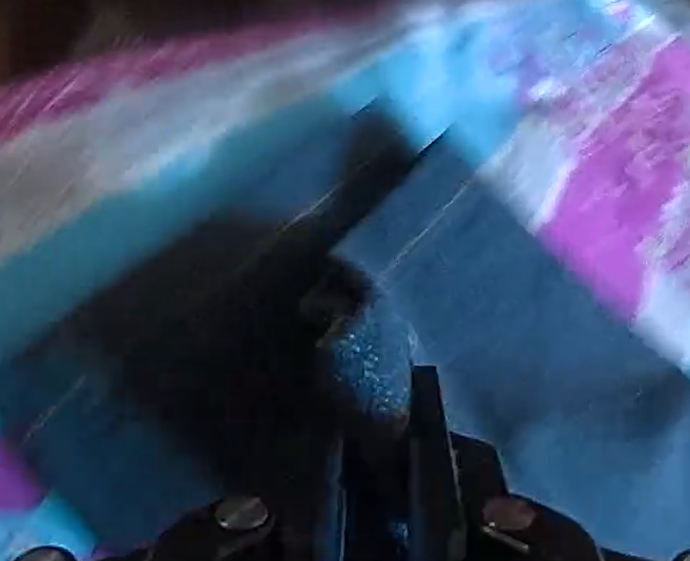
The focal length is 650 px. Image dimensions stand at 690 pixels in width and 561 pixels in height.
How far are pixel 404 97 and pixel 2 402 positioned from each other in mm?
217

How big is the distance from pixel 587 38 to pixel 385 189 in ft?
1.214

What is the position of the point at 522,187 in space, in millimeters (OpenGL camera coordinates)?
(84, 43, -293)

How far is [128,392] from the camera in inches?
5.81

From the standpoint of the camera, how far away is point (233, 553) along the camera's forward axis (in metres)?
0.073

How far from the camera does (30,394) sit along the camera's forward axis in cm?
13.7

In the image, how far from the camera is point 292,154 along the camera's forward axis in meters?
0.221

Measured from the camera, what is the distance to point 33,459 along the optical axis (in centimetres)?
13.0

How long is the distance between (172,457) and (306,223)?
0.292 ft

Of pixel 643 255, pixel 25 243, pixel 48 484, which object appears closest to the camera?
pixel 48 484

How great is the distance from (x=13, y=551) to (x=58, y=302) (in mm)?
63

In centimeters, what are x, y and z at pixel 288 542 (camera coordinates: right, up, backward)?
(-0.7, -3.3, -7.7)

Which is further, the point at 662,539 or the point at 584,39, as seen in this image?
the point at 584,39

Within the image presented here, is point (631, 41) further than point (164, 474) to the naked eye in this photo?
Yes

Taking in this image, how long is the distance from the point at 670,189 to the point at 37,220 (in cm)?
39.1

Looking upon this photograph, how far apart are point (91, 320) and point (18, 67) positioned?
74.5 centimetres

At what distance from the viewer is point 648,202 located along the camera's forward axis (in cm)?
36.6

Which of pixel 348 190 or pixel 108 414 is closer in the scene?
pixel 108 414

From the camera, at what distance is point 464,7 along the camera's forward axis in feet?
1.318

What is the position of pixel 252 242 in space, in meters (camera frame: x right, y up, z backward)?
(-0.027, 0.011, -0.189)

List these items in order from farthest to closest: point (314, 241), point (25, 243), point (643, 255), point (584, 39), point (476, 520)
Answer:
1. point (584, 39)
2. point (643, 255)
3. point (314, 241)
4. point (25, 243)
5. point (476, 520)

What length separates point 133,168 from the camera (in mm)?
186

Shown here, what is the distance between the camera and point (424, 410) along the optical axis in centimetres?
10.5
